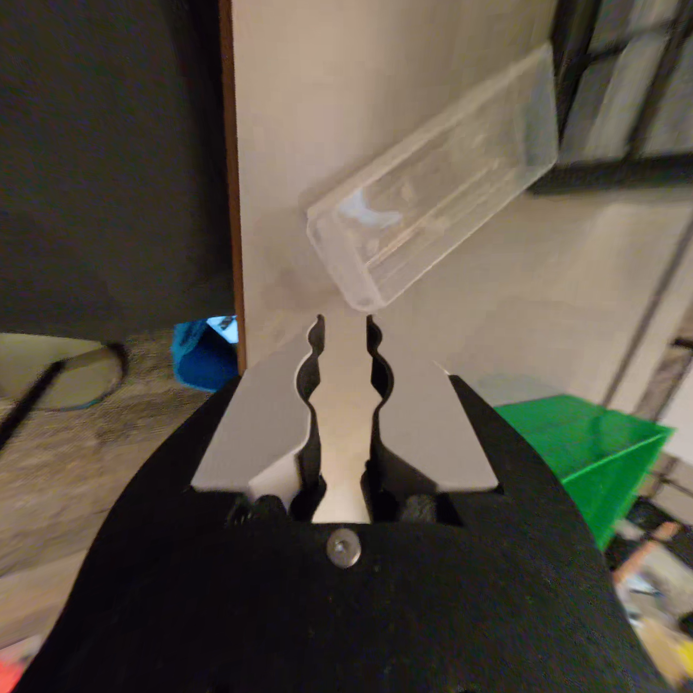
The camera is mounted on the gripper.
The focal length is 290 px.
Estimate the distance between the camera and the drawer near (431, 210). I need it in inches. Just the number.
=> 7.5
the depth at the point at (585, 318) in inches? Just the number.
=> 13.8
Which one's further back, the point at (195, 678) or the point at (487, 138)?
=> point at (487, 138)
Distance of the point at (183, 395) from the lens in inches? Just the number.
=> 33.2
